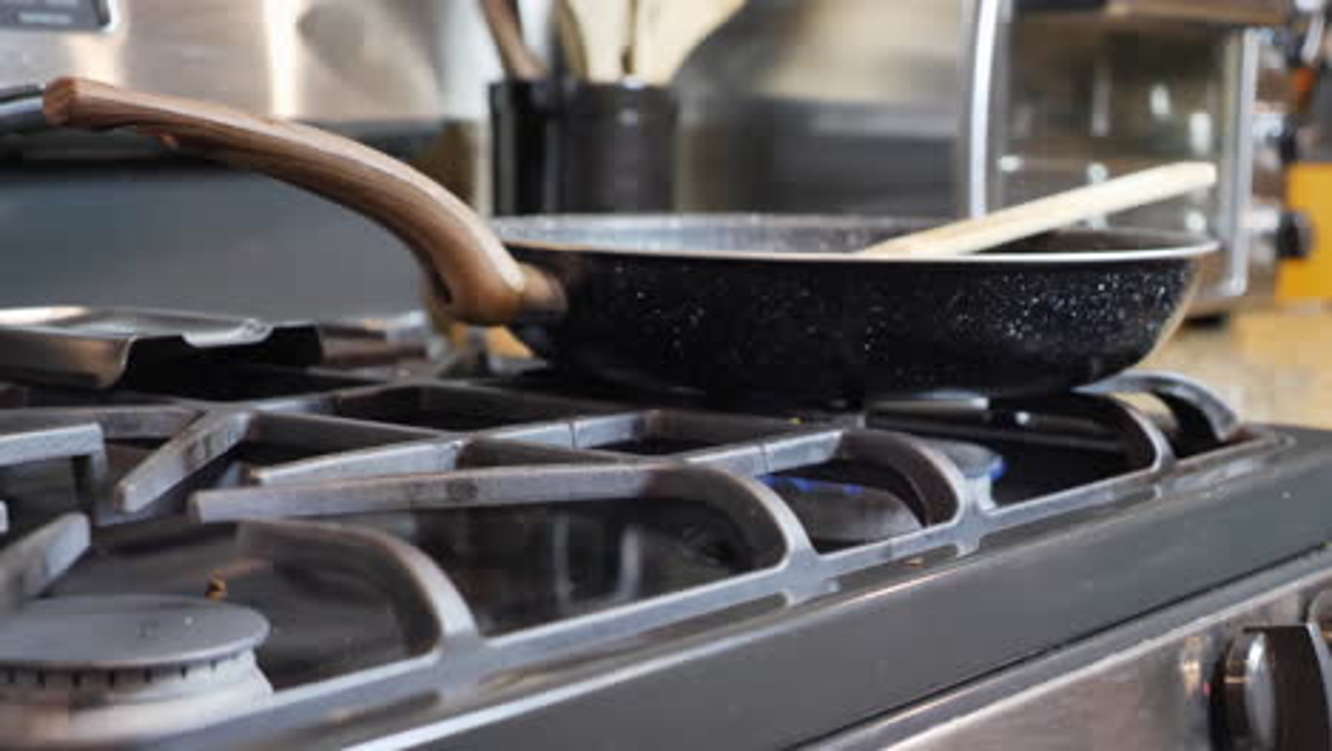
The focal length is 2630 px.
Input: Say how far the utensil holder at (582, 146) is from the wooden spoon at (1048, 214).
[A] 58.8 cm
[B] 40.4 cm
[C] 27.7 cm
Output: B
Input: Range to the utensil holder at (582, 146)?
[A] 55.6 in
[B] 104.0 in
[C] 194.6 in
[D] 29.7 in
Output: A
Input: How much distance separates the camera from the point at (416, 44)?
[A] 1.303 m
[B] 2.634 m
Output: A
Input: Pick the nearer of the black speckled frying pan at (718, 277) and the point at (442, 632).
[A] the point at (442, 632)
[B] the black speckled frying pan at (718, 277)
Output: A
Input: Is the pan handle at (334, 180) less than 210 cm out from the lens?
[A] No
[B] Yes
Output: B
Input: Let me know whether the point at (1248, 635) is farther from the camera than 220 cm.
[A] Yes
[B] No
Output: B
